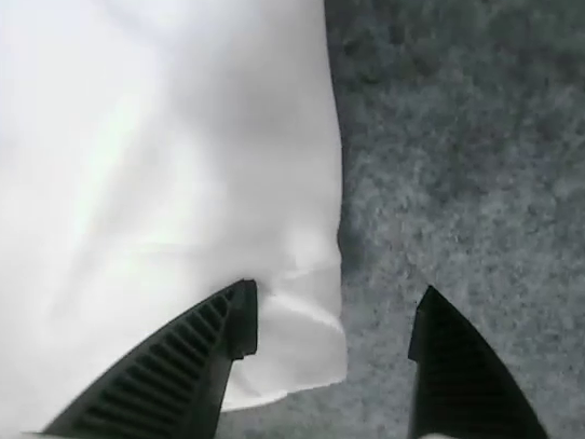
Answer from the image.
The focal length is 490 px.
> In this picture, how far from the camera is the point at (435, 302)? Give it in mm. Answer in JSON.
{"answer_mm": 120}
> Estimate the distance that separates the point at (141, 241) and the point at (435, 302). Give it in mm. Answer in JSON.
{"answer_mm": 78}
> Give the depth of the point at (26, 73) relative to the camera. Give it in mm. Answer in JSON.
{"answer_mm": 121}
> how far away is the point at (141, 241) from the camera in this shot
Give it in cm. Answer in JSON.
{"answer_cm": 13.2}
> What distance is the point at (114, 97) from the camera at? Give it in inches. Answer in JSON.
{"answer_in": 4.7}
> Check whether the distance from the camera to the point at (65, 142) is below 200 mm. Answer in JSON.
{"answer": true}
